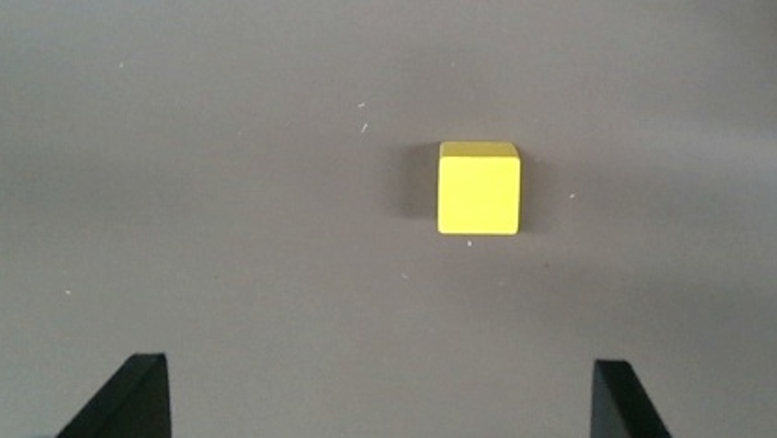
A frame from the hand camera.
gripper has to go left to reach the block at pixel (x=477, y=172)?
No.
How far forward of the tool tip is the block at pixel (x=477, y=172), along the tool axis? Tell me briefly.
The axial distance from the jaws to the block at pixel (x=477, y=172) is 280 millimetres.
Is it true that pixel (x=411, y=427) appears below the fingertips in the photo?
Yes.
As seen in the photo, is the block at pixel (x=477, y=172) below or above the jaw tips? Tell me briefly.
The block at pixel (x=477, y=172) appears above the jaw tips in the photo.
